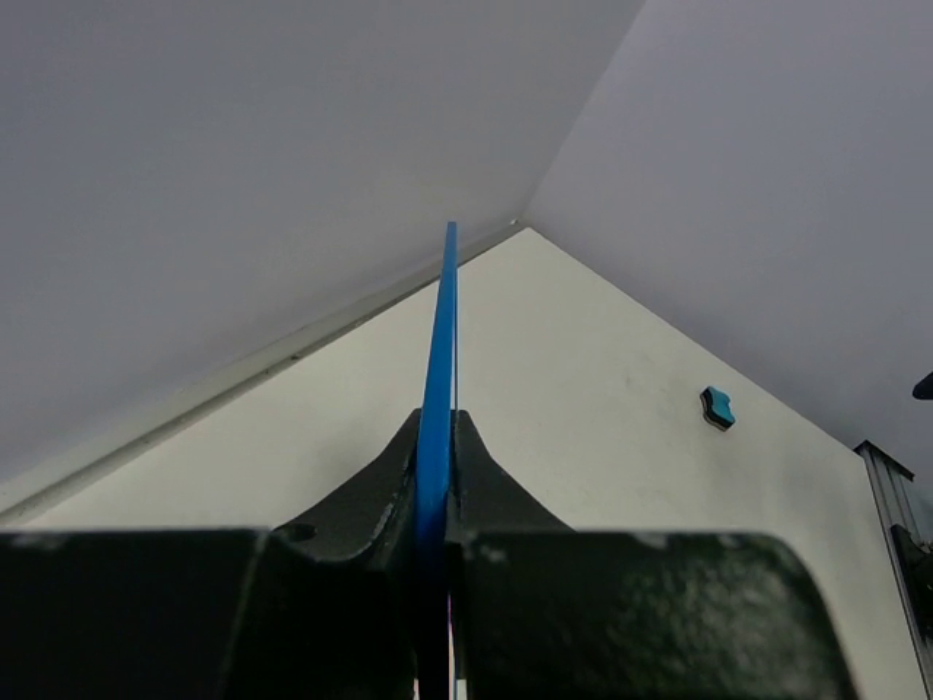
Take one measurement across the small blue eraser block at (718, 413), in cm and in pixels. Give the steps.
Real span ≈ 6.9 cm
Edge pixels: (712, 387), (723, 431)
Apparent span = √((723 − 712)² + (431 − 387)²) = 45 px
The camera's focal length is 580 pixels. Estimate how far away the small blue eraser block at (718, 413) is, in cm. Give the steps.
Distance = focal length × real span / apparent span = 580 × 6.9 / 45 = 88.9 cm
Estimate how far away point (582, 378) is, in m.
0.757
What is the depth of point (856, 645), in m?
0.602
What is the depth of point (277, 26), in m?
0.306
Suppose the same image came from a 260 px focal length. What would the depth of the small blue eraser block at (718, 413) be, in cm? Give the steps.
Distance = focal length × real span / apparent span = 260 × 6.9 / 45 = 39.9 cm
